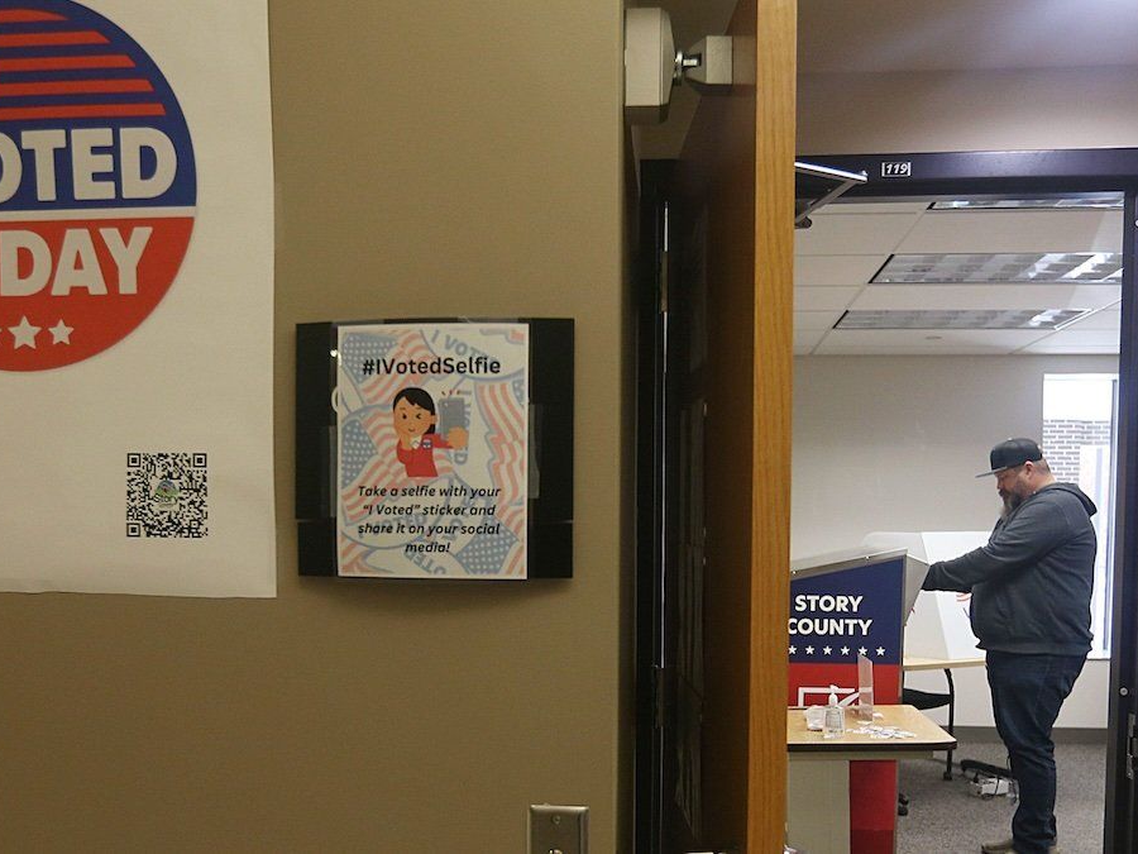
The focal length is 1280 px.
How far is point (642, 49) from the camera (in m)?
1.548
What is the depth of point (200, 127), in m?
1.528
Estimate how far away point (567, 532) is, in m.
1.481
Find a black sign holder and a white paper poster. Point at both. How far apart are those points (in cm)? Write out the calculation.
Black sign holder: at (539, 443), depth ≈ 148.5 cm
White paper poster: at (434, 452), depth ≈ 149.1 cm
Offset in the image plane ≈ 12.2 cm
Depth offset = 149.1 - 148.5 = 0.6 cm
Total distance = √(offset in the image plane² + depth offset²) = √(12.2² + 0.6²) = 12.2 cm
